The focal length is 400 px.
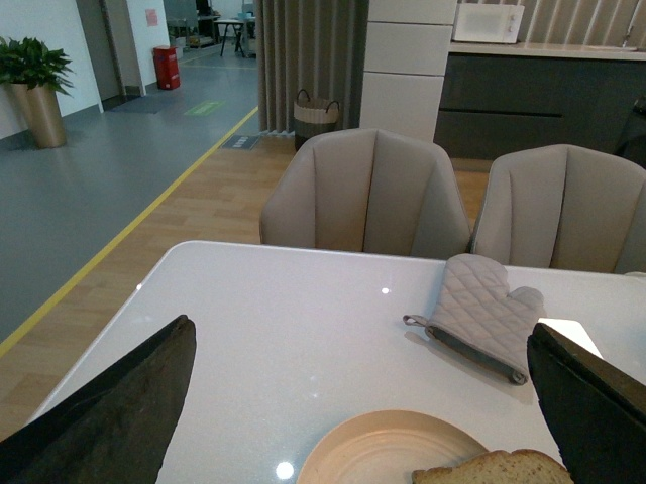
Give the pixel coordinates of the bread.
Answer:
[495, 470]

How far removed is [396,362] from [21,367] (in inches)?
58.53

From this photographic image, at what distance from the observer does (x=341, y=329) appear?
606mm

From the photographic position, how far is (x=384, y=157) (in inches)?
34.36

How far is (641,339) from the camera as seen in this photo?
1.967ft

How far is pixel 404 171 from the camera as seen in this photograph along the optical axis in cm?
86.4

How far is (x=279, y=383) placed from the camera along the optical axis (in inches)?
20.35

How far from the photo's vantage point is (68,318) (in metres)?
1.64

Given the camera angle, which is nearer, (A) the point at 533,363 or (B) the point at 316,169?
(A) the point at 533,363

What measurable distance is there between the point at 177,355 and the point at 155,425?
0.01m

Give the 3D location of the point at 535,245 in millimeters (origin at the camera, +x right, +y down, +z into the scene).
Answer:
(463, -4, 871)

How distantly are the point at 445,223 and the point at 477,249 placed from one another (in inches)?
3.28

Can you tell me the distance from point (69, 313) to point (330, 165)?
4.637 ft

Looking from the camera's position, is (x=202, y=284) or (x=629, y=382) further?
(x=202, y=284)

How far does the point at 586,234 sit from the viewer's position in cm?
86.6

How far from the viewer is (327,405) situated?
488 millimetres

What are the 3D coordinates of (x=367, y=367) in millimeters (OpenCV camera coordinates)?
(61, 162, 542)

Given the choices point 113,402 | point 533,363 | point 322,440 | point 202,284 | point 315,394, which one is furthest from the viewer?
point 202,284
